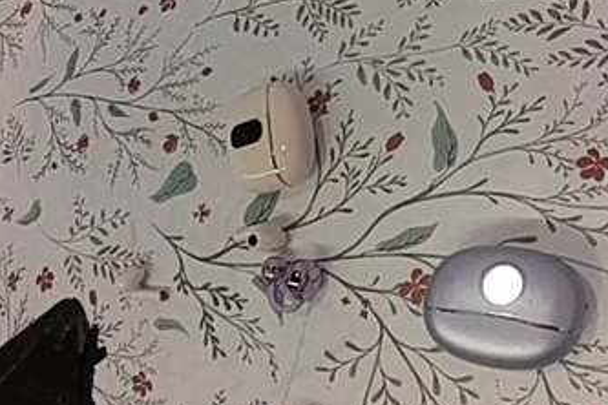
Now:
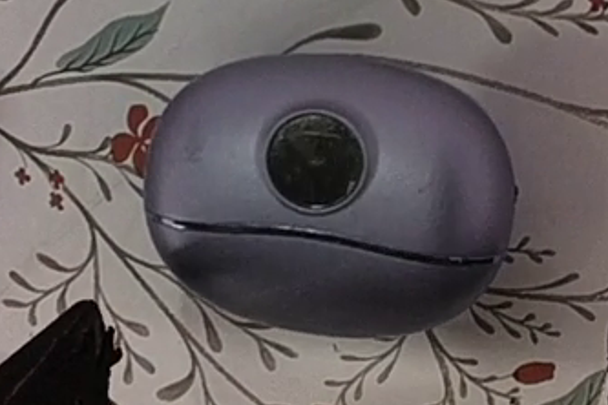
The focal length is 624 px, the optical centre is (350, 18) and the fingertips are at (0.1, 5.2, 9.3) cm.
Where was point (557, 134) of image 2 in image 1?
out of view
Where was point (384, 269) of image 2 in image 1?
[528, 333]
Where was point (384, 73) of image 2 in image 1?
[536, 255]
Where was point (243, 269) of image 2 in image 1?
[467, 332]
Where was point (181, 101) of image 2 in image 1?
[447, 261]
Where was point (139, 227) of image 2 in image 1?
[409, 328]
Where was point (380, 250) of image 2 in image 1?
[527, 323]
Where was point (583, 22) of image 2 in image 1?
out of view
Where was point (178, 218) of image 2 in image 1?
[441, 307]
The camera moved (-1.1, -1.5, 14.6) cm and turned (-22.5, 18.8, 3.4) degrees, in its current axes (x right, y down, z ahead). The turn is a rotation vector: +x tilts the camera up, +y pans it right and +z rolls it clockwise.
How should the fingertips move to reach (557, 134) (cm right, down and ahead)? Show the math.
In image 1: out of view, so can't triangulate
Estimated depth ≈ 11.3 cm
Right of the camera ≈ 4.0 cm
Down from the camera ≈ 2.2 cm
From the fingertips = (right, down, depth) − fingertips = (4.0, 2.2, 11.3) − (0.1, 5.2, 9.3) = (3.9, -3.0, 2.0) cm
If I closed now, would that point be between the fingertips? no
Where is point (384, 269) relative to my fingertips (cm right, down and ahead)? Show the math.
In image 1: (528, 333)
Lens distortion: too large to triangulate
Estimated depth ≈ 8.9 cm
Right of the camera ≈ 0.5 cm
Down from the camera ≈ 3.8 cm
From the fingertips = (right, down, depth) − fingertips = (0.5, 3.8, 8.9) − (0.1, 5.2, 9.3) = (0.4, -1.4, -0.4) cm
If I closed now, would that point be between the fingertips? maybe
